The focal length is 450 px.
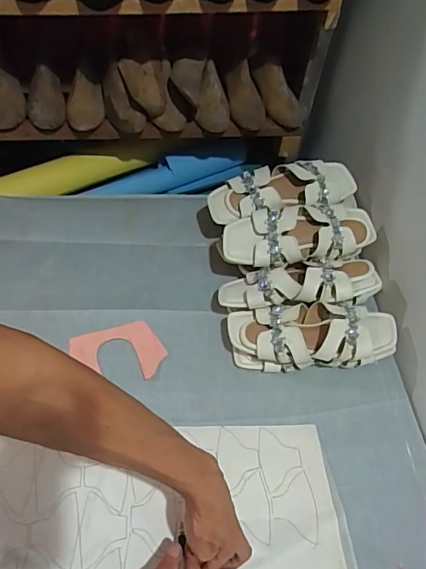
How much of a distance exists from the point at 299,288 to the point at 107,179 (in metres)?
0.62

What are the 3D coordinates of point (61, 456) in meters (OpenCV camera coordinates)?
(-0.208, 0.236, 0.600)

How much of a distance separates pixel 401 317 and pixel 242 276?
27.3cm

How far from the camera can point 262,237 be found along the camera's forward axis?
734 millimetres

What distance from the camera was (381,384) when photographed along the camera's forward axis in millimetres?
700

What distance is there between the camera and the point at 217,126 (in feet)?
3.17

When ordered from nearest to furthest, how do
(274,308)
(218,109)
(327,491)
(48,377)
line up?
1. (48,377)
2. (327,491)
3. (274,308)
4. (218,109)

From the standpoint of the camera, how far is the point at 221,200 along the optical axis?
0.80 m

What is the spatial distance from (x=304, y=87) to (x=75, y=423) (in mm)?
932

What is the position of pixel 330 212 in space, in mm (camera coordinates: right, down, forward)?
(193, -115, 751)

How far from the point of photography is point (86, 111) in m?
0.97

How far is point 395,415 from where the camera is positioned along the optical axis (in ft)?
2.20

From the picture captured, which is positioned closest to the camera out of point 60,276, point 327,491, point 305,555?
point 305,555

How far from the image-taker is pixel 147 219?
2.928 ft

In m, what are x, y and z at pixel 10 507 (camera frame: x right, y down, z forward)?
(-0.262, 0.289, 0.559)

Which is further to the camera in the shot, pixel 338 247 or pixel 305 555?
pixel 338 247

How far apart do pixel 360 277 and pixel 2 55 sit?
898 millimetres

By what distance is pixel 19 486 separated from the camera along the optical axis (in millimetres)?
576

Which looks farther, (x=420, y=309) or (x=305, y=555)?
(x=420, y=309)

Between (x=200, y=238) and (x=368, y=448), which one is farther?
(x=200, y=238)

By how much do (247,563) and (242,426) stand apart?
180 millimetres

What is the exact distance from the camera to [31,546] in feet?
1.76

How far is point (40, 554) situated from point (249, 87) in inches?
35.95
